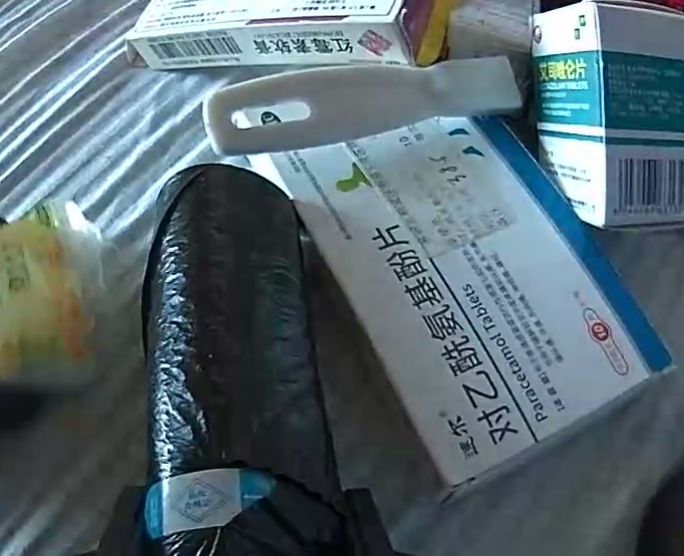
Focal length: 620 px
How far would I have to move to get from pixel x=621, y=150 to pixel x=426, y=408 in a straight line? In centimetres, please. 8.2 cm
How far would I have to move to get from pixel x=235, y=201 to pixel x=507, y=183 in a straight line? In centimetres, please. 7.3 cm
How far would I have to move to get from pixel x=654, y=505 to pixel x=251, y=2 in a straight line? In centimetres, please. 18.1 cm
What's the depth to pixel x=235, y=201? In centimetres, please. 13.8 cm
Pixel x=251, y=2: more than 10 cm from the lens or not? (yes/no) yes
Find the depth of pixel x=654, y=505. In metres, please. 0.133 m
